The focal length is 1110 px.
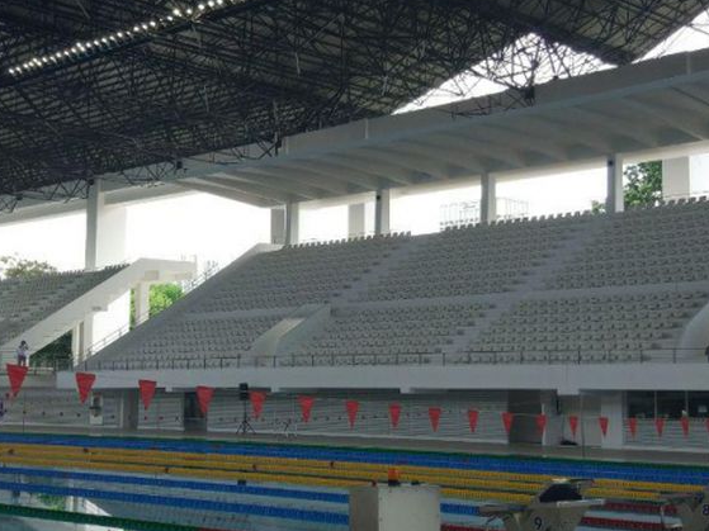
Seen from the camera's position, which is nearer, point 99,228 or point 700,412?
point 700,412

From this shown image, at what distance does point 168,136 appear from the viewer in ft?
129

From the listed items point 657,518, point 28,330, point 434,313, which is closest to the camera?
point 657,518

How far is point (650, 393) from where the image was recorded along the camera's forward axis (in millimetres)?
26809

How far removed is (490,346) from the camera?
28.8 meters

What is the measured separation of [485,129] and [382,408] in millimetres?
9411

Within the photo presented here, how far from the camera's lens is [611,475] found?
19.0 metres

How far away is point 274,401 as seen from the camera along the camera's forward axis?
34.9 metres

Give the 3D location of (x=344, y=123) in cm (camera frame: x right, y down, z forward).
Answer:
(-37, -488, 3843)

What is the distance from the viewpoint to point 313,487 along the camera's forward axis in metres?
17.5

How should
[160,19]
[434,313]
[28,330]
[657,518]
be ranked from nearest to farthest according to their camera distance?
[657,518] → [160,19] → [434,313] → [28,330]

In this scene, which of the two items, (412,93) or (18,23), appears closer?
(18,23)

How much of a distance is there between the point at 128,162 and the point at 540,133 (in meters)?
15.7

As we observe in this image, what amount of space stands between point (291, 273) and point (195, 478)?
21973mm

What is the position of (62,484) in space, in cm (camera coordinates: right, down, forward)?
(-486, 365, 1824)

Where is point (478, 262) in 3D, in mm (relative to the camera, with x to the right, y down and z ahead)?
(3864, -72, 35072)

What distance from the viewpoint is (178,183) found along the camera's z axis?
43.0 m

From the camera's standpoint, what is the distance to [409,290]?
35127 mm

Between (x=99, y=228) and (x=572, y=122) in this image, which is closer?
(x=572, y=122)

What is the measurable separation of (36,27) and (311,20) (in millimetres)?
7298

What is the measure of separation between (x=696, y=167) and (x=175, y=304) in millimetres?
19413

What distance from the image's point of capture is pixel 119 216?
168ft

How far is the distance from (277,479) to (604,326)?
12371 mm
